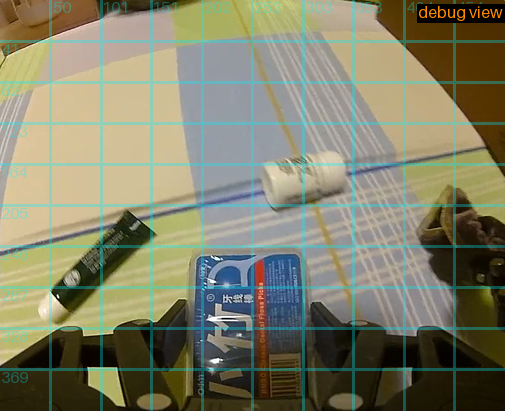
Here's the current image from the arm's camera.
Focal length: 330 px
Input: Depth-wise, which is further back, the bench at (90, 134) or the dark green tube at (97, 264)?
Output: the bench
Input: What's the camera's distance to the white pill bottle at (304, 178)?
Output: 18.6cm
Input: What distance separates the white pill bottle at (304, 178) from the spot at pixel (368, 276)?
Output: 6.9cm
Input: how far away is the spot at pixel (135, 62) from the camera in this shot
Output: 26.9cm
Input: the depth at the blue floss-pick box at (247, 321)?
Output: 12.9cm
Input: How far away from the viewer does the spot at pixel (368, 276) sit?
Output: 17.9cm
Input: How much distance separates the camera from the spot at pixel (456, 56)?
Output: 24.0cm
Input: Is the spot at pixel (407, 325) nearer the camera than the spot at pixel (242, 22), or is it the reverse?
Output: the spot at pixel (407, 325)
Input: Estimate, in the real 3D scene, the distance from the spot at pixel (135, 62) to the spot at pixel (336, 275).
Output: 24.8cm
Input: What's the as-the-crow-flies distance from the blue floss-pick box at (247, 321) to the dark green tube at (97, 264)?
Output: 9.5cm
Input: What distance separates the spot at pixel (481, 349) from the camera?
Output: 15.4cm
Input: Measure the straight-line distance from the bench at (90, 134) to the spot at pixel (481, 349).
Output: 31.2cm
